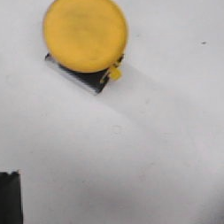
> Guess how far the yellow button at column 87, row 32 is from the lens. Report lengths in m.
0.194 m
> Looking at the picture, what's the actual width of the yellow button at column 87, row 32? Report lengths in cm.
3.9 cm
